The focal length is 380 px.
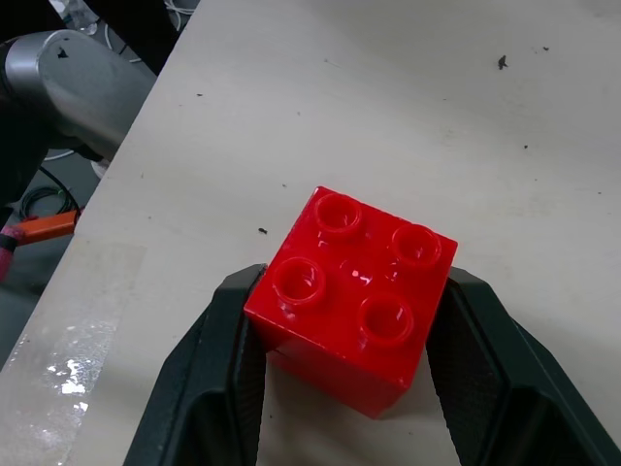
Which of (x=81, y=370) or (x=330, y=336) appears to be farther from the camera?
(x=81, y=370)

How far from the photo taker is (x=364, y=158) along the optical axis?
0.394 ft

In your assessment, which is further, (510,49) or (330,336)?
(510,49)

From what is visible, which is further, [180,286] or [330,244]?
[180,286]

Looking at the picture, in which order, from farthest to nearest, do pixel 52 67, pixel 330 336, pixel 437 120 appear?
pixel 52 67
pixel 437 120
pixel 330 336

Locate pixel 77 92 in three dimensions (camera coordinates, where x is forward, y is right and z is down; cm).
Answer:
(31.2, -18.7, -11.5)

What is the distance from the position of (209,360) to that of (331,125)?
87 mm

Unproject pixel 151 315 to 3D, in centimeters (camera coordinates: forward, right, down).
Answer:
(10.0, -4.0, 2.2)

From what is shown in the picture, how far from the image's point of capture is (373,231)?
8.0 cm

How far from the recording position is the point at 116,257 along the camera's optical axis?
0.108m

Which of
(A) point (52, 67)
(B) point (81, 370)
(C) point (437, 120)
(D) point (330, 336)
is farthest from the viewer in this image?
(A) point (52, 67)

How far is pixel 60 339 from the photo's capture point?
9.8 cm

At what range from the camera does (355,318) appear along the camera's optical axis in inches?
2.77

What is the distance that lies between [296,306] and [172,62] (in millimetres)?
116

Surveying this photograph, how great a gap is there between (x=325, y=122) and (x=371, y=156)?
0.065 feet

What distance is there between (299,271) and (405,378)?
2.7 cm

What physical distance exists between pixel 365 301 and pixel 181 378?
34mm

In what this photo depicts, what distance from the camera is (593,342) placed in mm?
92

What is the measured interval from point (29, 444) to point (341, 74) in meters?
0.139

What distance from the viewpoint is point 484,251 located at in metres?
0.104

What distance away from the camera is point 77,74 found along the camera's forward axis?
315mm

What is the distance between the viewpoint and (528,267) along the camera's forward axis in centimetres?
10.2

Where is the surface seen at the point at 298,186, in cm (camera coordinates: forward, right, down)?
(11.6, -0.2, -1.4)
